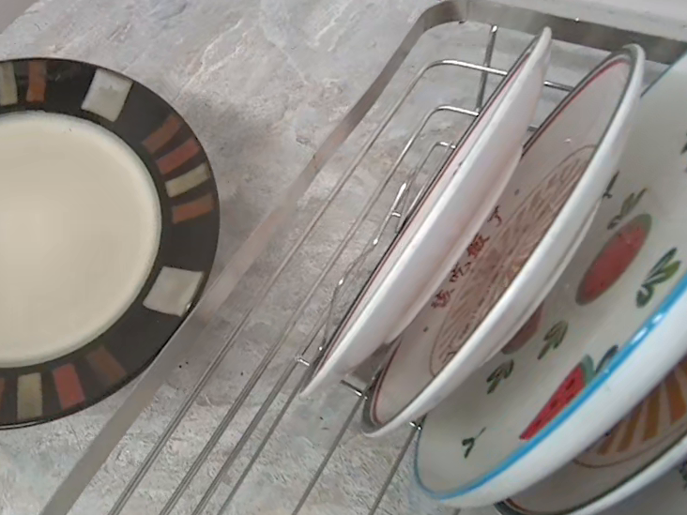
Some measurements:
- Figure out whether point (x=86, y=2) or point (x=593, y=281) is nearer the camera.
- point (x=593, y=281)
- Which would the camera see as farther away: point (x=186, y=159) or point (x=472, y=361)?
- point (x=186, y=159)
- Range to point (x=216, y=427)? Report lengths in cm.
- roughly 35.8 centimeters
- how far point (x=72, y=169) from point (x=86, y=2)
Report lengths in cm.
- roughly 34.5 centimeters
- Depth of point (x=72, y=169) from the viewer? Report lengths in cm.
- roughly 35.2 centimeters
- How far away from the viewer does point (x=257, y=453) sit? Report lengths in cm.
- roughly 34.8 centimeters
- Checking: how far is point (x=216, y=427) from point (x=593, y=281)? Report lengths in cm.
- roughly 21.8 centimeters
